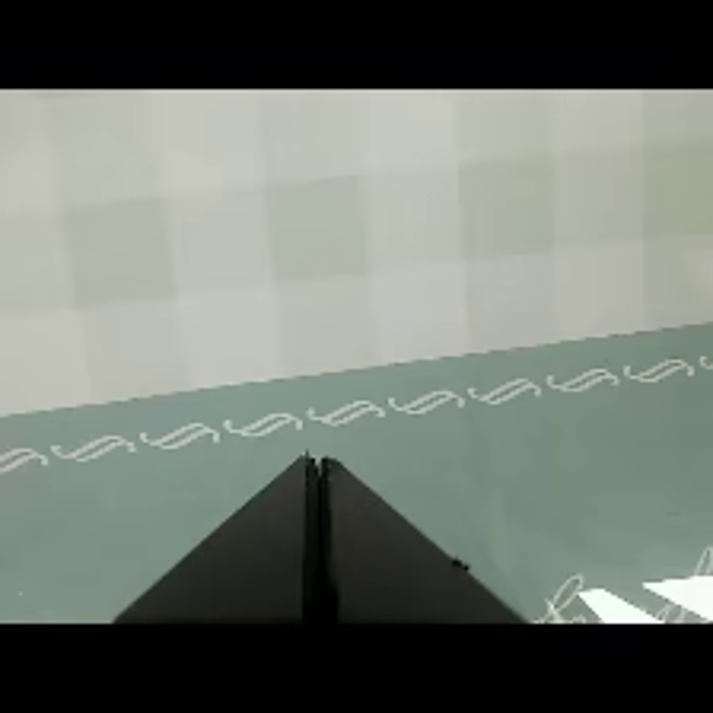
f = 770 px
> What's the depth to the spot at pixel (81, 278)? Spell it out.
twelve inches
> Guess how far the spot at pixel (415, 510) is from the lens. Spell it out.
thirteen inches
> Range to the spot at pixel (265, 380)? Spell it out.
thirteen inches
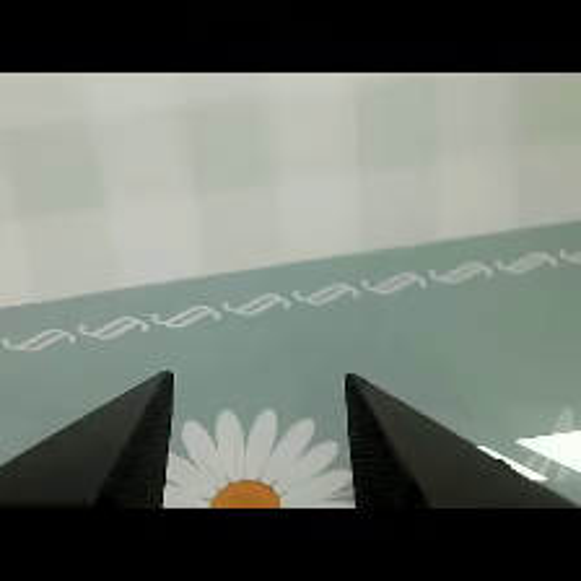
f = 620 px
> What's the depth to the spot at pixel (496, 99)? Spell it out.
twelve inches
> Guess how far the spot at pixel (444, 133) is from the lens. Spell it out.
twelve inches
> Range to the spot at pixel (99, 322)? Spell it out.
twelve inches
